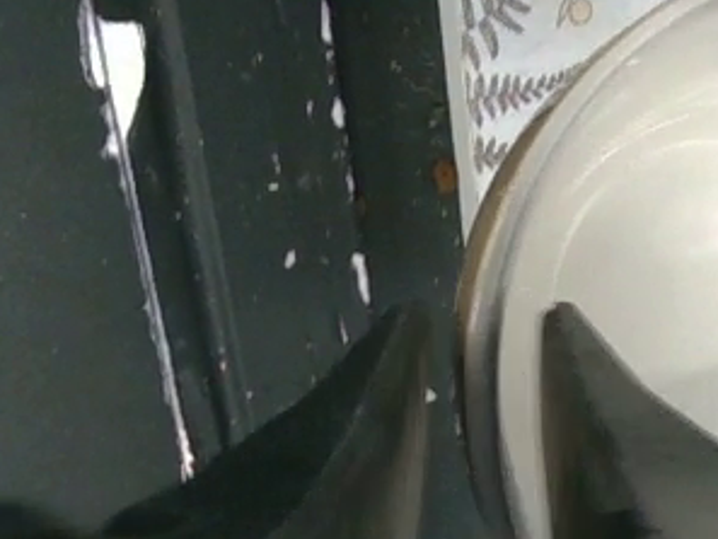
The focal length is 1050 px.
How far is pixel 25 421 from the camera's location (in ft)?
0.964

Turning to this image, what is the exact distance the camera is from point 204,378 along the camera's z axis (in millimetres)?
303

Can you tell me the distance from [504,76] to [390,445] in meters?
0.214

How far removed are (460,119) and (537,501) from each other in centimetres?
17.3

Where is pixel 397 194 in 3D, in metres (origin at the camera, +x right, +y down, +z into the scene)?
(0.012, -0.022, 0.305)

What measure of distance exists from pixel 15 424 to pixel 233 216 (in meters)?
0.079

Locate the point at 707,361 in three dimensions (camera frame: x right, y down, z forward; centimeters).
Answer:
(6.3, 1.7, 18.4)

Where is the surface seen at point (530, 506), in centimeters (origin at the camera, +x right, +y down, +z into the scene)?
(2.4, 3.3, 14.6)

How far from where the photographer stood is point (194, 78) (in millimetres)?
280

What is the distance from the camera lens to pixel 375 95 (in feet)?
0.970

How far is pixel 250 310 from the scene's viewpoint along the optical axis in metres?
0.301

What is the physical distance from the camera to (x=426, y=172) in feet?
1.002

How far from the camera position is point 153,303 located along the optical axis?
0.961 ft

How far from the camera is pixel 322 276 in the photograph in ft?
0.995

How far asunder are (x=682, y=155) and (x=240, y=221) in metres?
0.150

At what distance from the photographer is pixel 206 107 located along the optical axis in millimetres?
283

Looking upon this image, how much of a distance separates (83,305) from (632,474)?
0.226 metres

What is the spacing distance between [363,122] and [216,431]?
97 mm
